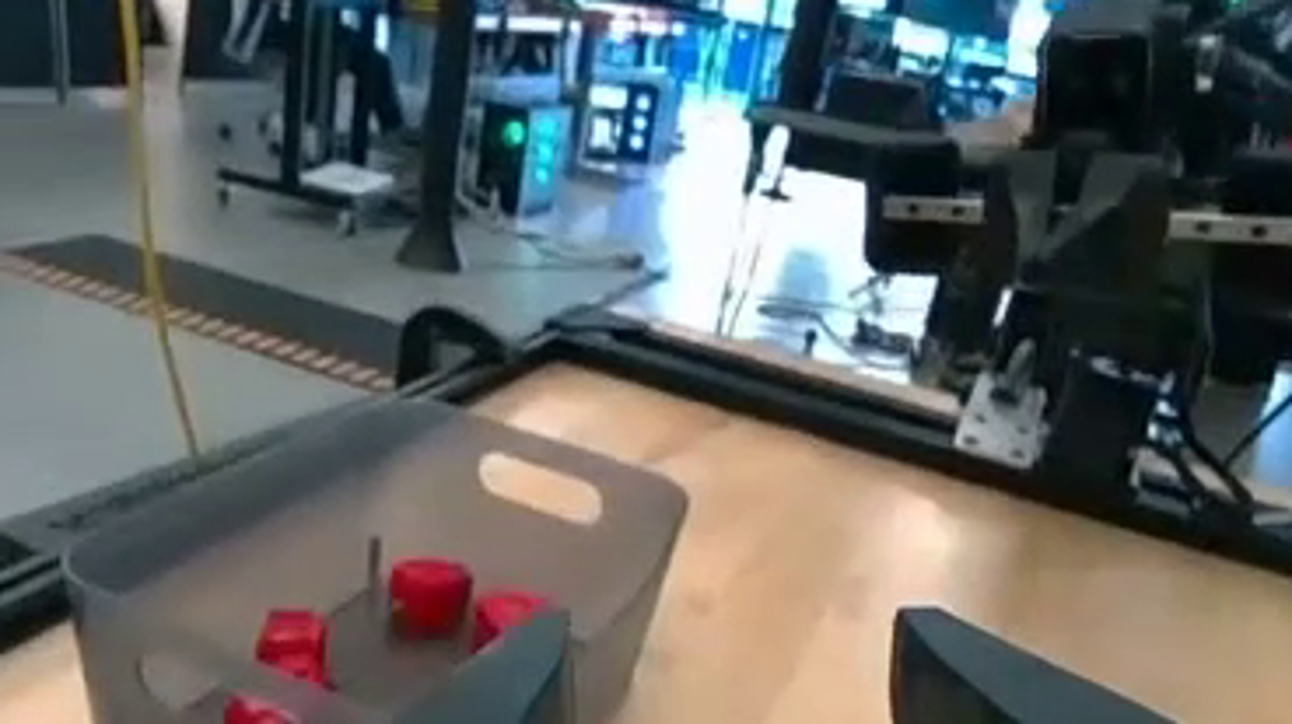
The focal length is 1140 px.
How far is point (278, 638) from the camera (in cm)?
39.7
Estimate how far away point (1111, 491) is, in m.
0.700
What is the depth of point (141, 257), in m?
3.644
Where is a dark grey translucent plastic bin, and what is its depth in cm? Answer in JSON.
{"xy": [411, 477], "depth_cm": 47.9}
